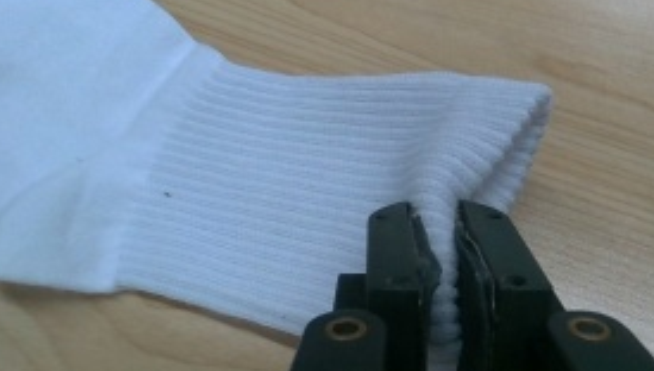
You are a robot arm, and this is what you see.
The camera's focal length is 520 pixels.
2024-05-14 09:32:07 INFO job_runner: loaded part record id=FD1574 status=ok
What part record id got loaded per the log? The loaded part record id is FD1574.
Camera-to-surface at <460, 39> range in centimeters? 15.6
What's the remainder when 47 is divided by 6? The remainder is 5.
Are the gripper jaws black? Yes, they're black.
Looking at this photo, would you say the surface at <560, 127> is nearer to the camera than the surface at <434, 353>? nope
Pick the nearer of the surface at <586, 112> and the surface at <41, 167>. surface at <586, 112>
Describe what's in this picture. A black two-jaw gripper is pinching the edge of a white ribbed fabric item, which looks like a sock, lying on a light wood-grain surface.
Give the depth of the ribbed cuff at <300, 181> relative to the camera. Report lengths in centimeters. 14.2
